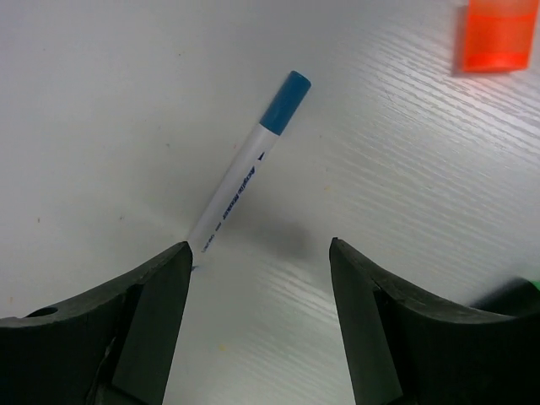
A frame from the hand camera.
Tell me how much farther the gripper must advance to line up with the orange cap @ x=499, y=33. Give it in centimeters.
Roughly 6.5 centimeters ahead of the tips.
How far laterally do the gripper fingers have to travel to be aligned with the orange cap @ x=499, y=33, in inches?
4.0 inches to the right or so.
